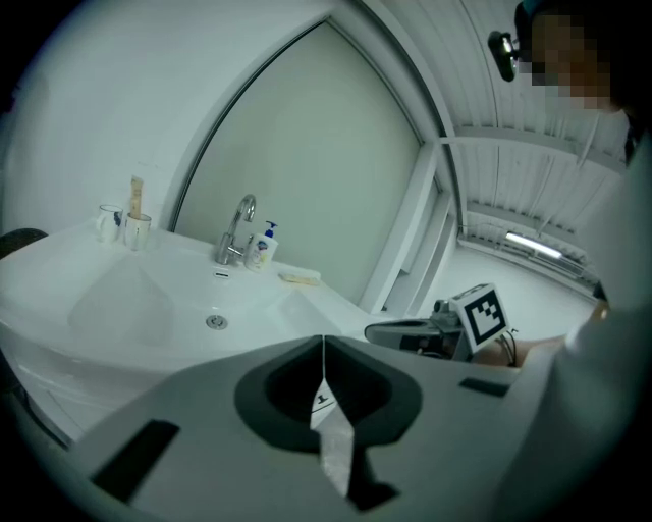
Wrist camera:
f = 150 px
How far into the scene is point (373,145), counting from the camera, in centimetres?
99.0
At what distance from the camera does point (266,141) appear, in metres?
0.598
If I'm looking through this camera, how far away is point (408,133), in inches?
47.1
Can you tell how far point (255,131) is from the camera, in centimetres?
54.8
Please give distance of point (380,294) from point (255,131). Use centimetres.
153.8
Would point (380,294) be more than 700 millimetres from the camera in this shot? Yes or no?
yes
